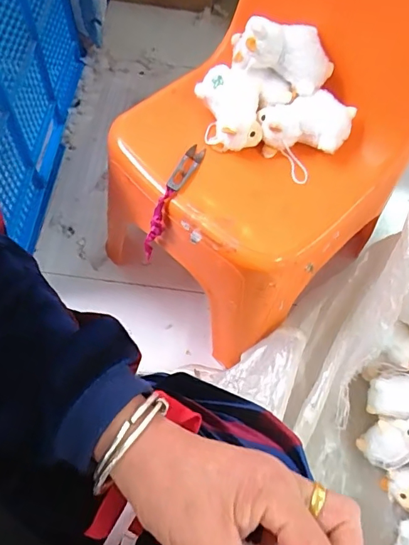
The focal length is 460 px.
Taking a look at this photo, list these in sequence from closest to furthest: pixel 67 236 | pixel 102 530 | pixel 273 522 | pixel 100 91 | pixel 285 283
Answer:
pixel 273 522 < pixel 102 530 < pixel 285 283 < pixel 67 236 < pixel 100 91

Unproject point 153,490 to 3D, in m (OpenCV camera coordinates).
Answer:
(-0.028, 0.119, 0.252)

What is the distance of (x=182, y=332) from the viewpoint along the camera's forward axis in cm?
85.5

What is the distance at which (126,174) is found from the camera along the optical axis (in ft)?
2.01

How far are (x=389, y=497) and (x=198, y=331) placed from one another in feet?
1.33

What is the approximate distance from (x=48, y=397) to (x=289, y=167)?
1.543 ft

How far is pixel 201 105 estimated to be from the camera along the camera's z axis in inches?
25.40

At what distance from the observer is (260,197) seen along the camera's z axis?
60.2 centimetres

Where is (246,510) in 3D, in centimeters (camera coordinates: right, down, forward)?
(2.2, 12.2, 23.9)

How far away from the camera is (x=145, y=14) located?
1.18 meters

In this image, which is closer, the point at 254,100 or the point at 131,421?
the point at 131,421

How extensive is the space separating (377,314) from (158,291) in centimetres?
39.9

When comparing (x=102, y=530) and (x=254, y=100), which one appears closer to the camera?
(x=102, y=530)

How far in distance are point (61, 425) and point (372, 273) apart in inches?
22.88

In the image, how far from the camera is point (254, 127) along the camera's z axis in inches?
24.06

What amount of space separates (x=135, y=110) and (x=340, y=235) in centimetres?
34.2

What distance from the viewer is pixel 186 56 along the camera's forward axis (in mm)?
1119

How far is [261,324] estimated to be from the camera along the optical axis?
0.68 m

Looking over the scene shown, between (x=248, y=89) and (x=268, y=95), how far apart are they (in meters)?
0.03

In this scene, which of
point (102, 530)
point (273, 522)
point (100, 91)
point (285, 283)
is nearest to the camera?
point (273, 522)

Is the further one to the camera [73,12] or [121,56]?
[121,56]

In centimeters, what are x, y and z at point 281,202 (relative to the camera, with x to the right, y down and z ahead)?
(10.0, -9.1, 60.3)

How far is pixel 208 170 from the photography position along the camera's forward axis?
61.8cm
